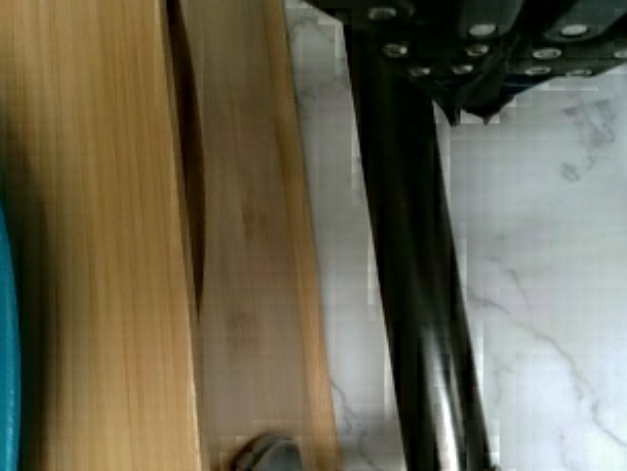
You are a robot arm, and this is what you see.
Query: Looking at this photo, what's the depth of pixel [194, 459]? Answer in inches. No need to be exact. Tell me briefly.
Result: From the lens, pixel [194, 459] is about 5 in away.
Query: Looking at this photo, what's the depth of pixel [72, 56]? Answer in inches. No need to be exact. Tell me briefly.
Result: From the lens, pixel [72, 56] is about 5 in away.
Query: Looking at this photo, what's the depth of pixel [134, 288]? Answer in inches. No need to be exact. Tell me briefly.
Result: From the lens, pixel [134, 288] is about 5 in away.
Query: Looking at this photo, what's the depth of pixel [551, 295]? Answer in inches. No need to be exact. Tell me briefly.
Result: From the lens, pixel [551, 295] is about 8 in away.
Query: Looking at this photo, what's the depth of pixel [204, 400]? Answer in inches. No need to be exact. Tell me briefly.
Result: From the lens, pixel [204, 400] is about 5 in away.
